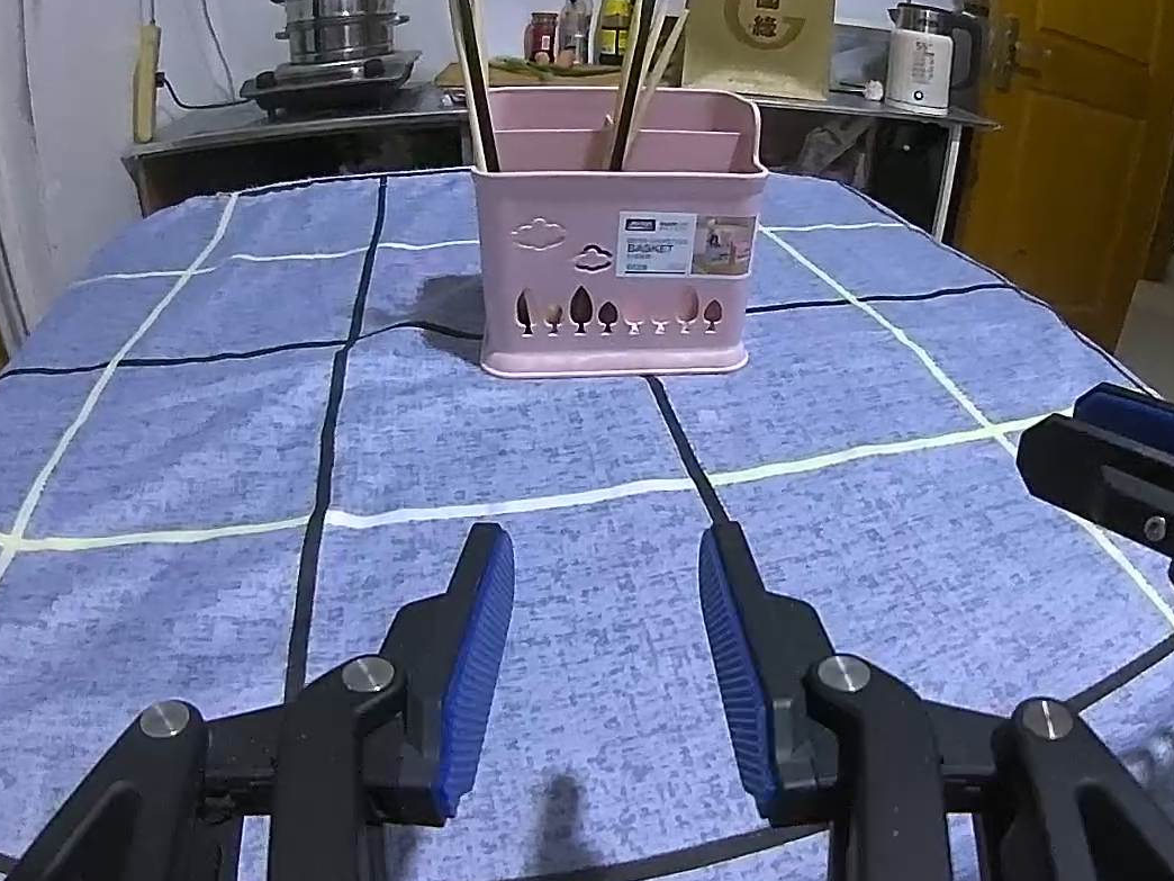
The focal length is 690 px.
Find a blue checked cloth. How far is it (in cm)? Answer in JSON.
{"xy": [260, 385], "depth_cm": 33.0}
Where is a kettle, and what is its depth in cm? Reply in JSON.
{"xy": [922, 45], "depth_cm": 122.5}
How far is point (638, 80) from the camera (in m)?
0.33
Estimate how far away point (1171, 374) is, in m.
1.84
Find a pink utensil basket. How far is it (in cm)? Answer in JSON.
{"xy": [604, 269], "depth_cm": 34.4}
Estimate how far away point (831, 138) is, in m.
1.50
